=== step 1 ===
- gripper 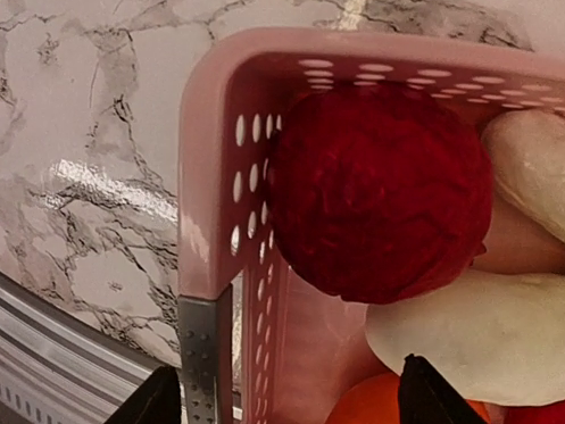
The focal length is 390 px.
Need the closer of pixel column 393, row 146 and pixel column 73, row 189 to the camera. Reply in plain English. Pixel column 393, row 146, by the look of it.
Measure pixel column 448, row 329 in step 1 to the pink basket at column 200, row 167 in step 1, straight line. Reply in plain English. Roughly 10.3cm.
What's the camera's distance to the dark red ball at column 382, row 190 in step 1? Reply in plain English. It's 9.2cm away.
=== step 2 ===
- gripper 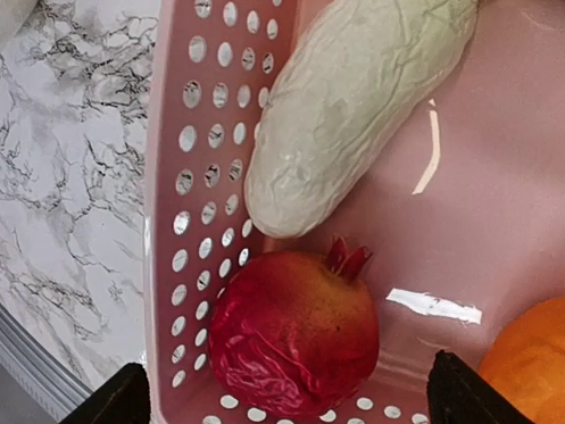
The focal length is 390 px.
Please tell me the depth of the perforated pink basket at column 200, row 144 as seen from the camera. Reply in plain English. I'd estimate 13.2cm.
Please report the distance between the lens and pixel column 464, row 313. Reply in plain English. 16.7cm.
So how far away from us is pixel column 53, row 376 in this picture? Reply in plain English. 36.6cm from the camera.
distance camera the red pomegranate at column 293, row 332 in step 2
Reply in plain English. I'd estimate 13.1cm.
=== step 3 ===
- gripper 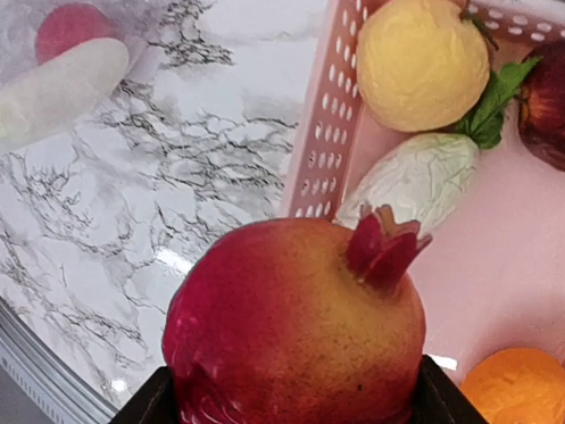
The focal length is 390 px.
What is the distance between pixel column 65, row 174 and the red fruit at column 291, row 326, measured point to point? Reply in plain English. Around 37.6cm.
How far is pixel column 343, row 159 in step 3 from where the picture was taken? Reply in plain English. Its depth is about 24.3cm.
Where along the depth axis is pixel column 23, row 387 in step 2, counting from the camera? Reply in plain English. I'd say 42.9cm.
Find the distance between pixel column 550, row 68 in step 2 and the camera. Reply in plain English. 12.7cm or so.
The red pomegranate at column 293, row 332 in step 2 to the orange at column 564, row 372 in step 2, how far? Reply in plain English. Straight line: 9.8cm.
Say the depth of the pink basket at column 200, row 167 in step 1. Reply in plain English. That's 8.9cm.
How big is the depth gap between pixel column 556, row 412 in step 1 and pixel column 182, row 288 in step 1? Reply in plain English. Around 3.9cm, I think.
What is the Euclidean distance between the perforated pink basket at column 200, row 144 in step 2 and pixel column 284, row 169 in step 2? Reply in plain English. I get 3.0cm.
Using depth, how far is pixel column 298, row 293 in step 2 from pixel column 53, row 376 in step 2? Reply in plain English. Close to 38.3cm.
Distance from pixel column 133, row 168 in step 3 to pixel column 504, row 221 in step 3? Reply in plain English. 29.4cm
